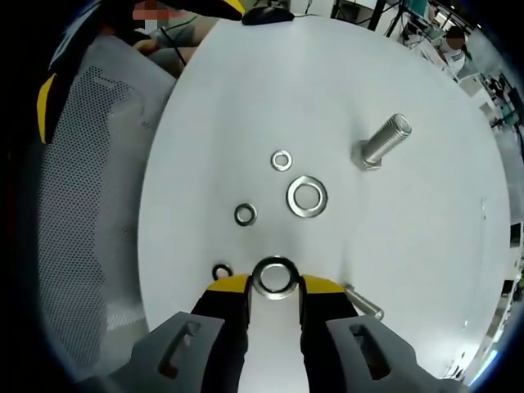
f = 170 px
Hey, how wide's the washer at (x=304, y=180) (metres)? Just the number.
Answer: 0.035
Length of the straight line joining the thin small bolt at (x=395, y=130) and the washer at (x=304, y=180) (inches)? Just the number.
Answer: 3.4
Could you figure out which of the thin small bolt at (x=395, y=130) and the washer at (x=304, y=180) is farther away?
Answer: washer
